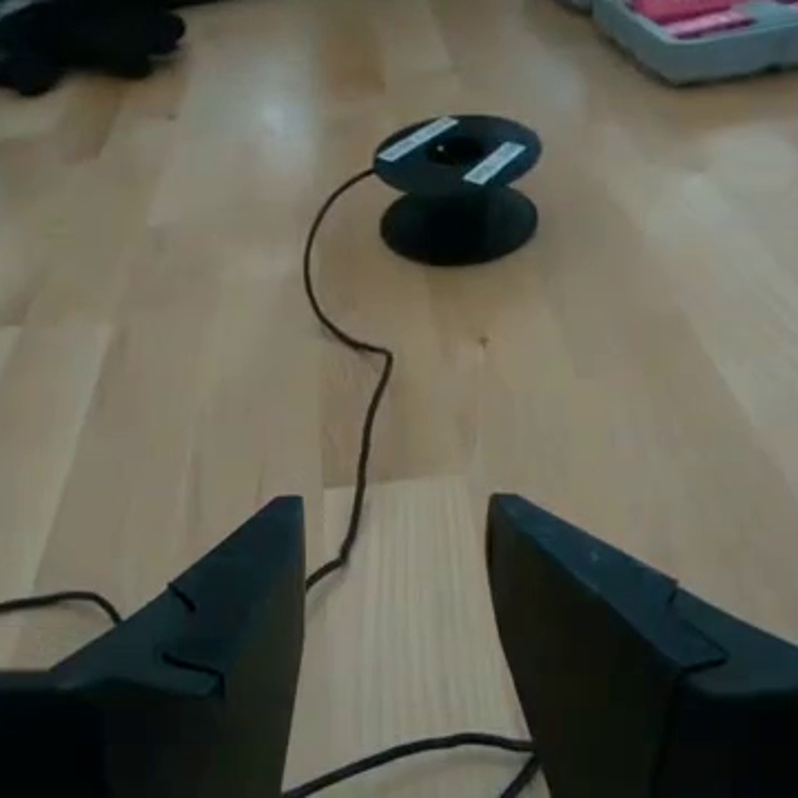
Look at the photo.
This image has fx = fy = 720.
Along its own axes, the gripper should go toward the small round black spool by 4.5 cm to the right and 2.0 cm up.
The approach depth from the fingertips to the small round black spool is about 22.0 cm.
